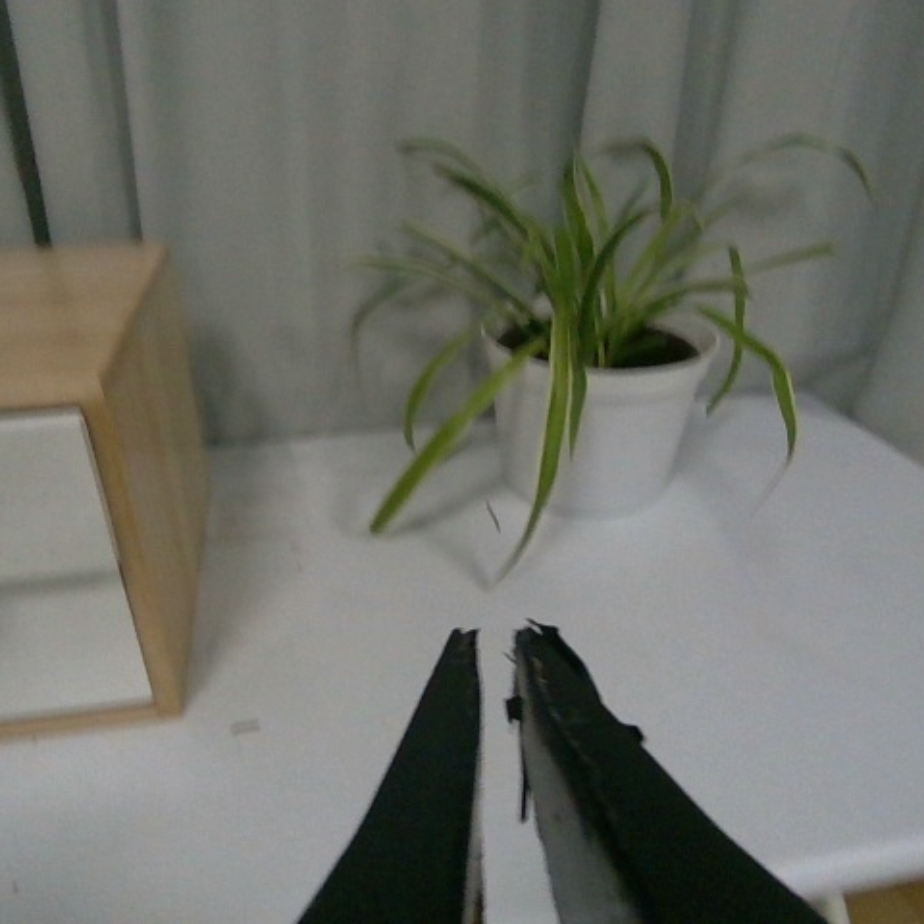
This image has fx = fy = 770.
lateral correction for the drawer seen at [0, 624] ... Left.
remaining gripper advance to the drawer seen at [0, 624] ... 0.213 meters.
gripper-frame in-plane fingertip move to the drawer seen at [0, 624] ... Left 0.206 meters, then down 0.186 meters.
